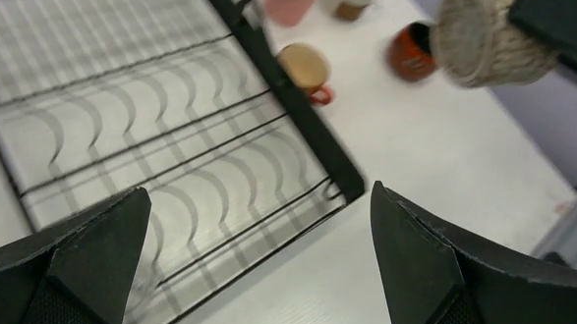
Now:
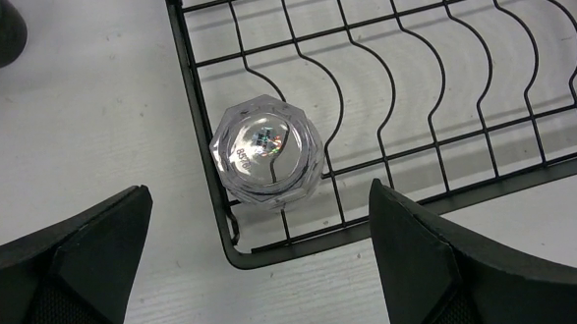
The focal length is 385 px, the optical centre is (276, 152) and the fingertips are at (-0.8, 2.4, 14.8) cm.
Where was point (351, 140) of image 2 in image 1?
[175, 253]
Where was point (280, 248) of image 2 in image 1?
out of view
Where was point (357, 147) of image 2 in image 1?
[181, 258]
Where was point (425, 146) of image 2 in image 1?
[224, 243]
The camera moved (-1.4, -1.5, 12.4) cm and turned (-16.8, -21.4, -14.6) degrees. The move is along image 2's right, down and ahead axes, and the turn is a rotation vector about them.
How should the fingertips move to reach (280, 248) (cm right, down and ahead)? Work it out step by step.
Match in image 1: out of view, so can't triangulate
Estimated depth ≈ 22.1 cm
Right of the camera = (x − centre x) × depth ÷ focal length = (280 − 276) × 22.1 ÷ 385 = 0.2 cm
Down from the camera = (y − centre y) × depth ÷ focal length = (248 − 152) × 22.1 ÷ 385 = 5.5 cm
Offset = (right, down, depth) − fingertips = (0.2, 5.5, 22.1) − (-0.8, 2.4, 14.8) = (1.0, 3.1, 7.3) cm
Between the fingers? no
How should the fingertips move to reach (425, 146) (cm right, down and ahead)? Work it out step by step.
Match in image 1: (224, 243)
Lens distortion: small
Corrected for the turn = (224, 243) rotated by (16.8, 21.4, 14.6) degrees = (362, 131)
Parallax in x = 362 − 425 = -63 px
Pixels from centre = 362 − 276 = 86 px
Depth = (focal length × move right − pixels from centre × move ahead) ÷ parallax = (385 × (-1.4) − 86 × 12.4) ÷ (-63) = (-539 − 1066.4) ÷ (-63) = -1605.4 ÷ (-63) = 25.5 cm
Right of the camera = (x − centre x) × depth ÷ focal length = (425 − 276) × 25.5 ÷ 385 = 9.9 cm
Down from the camera = (y − centre y) × depth ÷ focal length = (146 − 152) × 25.5 ÷ 385 = -0.4 cm
Offset = (right, down, depth) − fingertips = (9.9, -0.4, 25.5) − (-0.8, 2.4, 14.8) = (10.7, -2.8, 10.7) cm
Between the fingers? no
